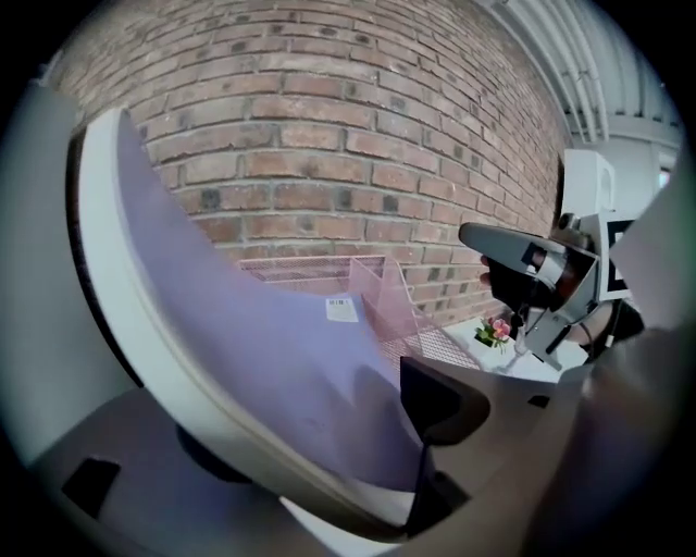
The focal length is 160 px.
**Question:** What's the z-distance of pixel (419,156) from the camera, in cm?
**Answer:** 30.6

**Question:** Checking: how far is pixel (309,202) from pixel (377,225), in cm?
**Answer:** 15.3

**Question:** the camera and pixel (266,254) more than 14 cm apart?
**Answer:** yes

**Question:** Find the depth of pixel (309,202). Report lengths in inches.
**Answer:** 11.5

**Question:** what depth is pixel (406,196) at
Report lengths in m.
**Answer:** 0.338

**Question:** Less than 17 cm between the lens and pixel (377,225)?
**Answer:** no

